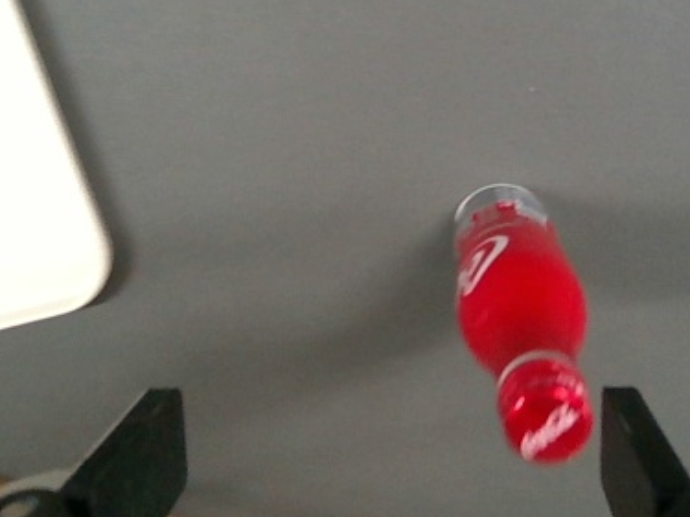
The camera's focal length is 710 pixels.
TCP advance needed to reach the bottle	0.102 m
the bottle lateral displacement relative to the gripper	0.042 m to the right
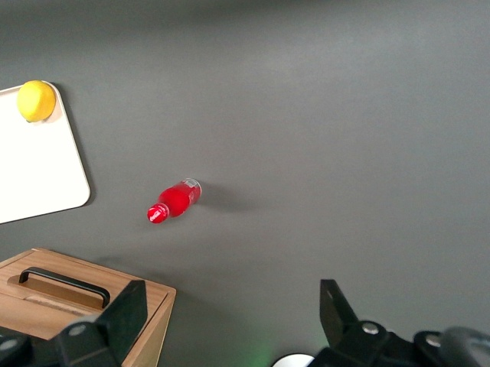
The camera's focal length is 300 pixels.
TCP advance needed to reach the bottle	0.337 m
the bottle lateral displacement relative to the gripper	0.107 m to the left
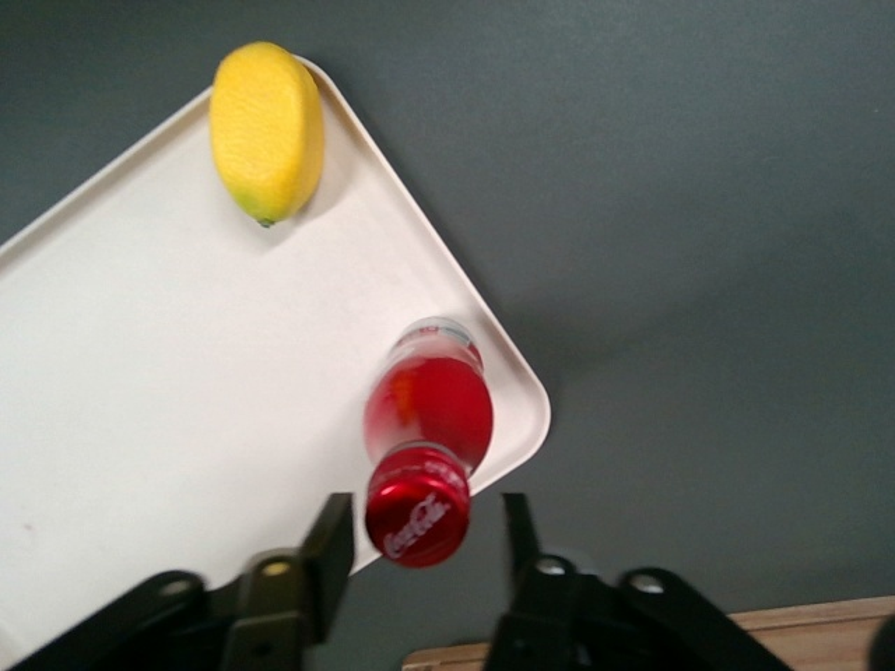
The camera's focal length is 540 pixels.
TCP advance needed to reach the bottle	0.029 m
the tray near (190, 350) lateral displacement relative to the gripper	0.143 m to the left
